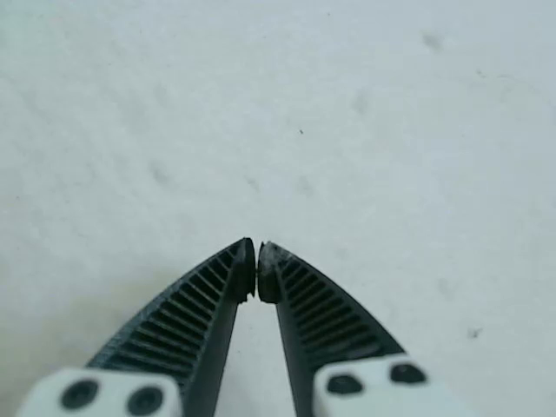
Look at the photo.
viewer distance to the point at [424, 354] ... 17.7 cm
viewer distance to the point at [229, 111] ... 19.4 cm
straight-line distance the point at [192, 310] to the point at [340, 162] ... 11.9 cm
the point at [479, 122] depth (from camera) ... 22.5 cm
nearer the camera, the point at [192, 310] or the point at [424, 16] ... the point at [192, 310]
